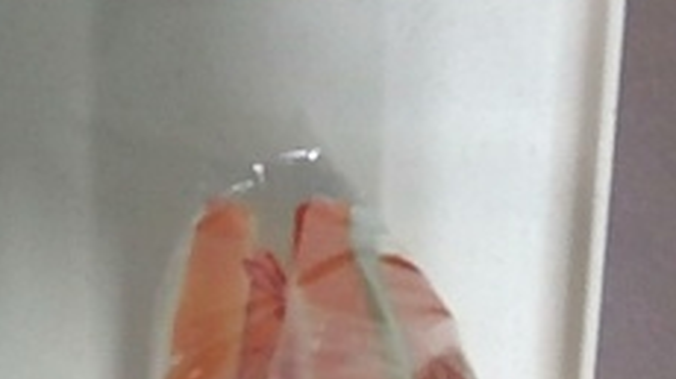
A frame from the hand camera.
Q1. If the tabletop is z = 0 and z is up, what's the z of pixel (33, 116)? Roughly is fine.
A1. Pixel (33, 116) is 0 in above the tabletop.

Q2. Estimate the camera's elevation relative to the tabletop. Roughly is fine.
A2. The lens's height over the tabletop is 9 in.

